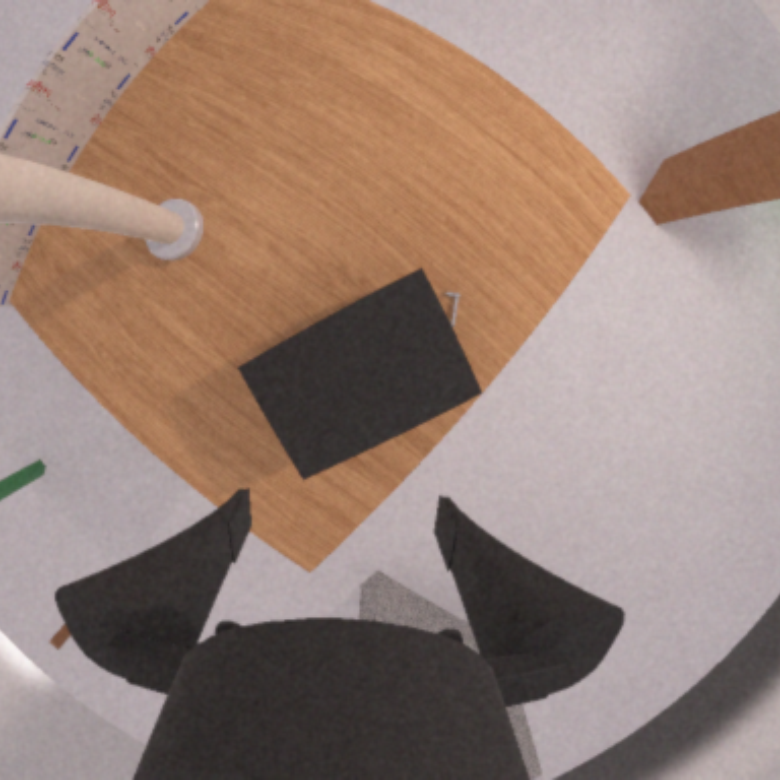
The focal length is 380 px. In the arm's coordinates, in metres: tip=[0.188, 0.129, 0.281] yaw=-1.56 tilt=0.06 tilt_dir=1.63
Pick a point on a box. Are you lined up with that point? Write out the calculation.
Box: at (362, 376)
Going straight down, the gripper lands at: (365, 373)
Offset right in the picture ≈ -0.003 m
Offset up in the picture ≈ -0.004 m
Picture right, in the arm's axes = (cos(yaw), sin(yaw)) = (cos(-1.56), sin(-1.56)) = (0.011, -1.000)
Picture up, in the arm's axes = (-sin(yaw), cos(yaw)) = (1.000, 0.011)
Move = offset right × picture right + offset up × picture up = -0.003 × (0.011, -1.000) + (-0.004) × (1.000, 0.011) = (-0.004, 0.003) m
Target = tip + move = (0.188, 0.129) + (-0.004, 0.003) = (0.184, 0.132) m
Length of the move = √((-0.004)² + 0.003²) = 0.005 m
Lined up (within 0.02 m)? 0.005 < 0.02, so yes
